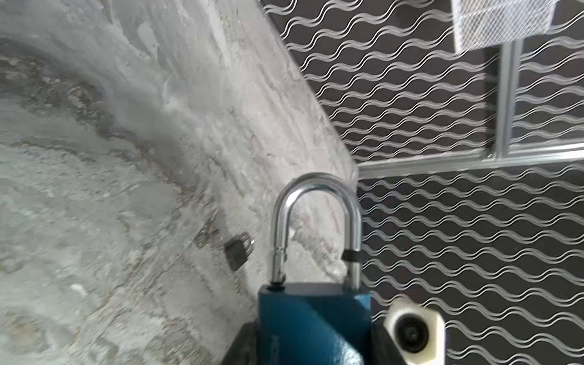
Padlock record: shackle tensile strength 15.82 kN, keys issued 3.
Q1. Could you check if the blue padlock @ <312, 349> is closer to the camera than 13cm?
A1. yes

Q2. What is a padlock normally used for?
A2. It is used to secure things such as doors, gates or lockers against unauthorised opening.

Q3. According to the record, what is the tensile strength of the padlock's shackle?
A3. The shackle's tensile strength is 15.82 kN.

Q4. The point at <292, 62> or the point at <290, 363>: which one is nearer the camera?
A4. the point at <290, 363>

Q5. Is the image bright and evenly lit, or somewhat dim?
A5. The image is somewhat dim, with muted lighting.

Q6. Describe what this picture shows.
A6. A padlock with a shiny metal shackle is seen up close in front of a grey marbled surface, with a dark panel covered in wavy light lines to the right.

